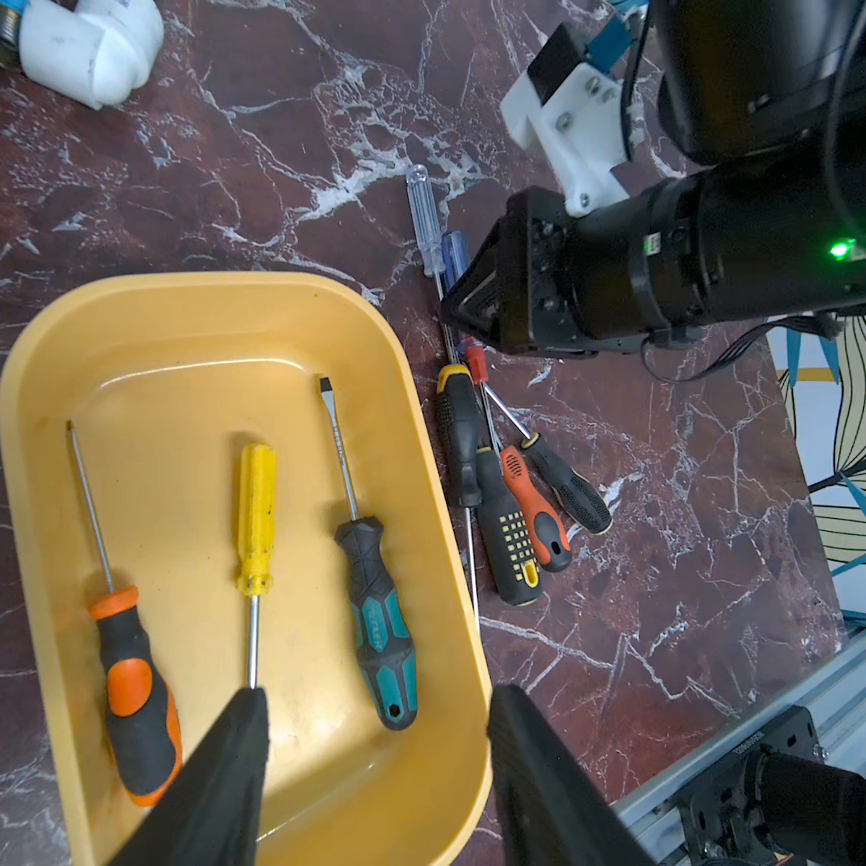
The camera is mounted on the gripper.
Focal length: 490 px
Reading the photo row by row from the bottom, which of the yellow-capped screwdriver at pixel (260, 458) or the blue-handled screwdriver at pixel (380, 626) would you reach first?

the blue-handled screwdriver

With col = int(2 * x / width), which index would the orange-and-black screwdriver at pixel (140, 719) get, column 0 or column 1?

column 0

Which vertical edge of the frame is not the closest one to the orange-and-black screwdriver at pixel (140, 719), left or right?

right

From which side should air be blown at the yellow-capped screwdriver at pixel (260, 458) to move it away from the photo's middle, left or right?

right

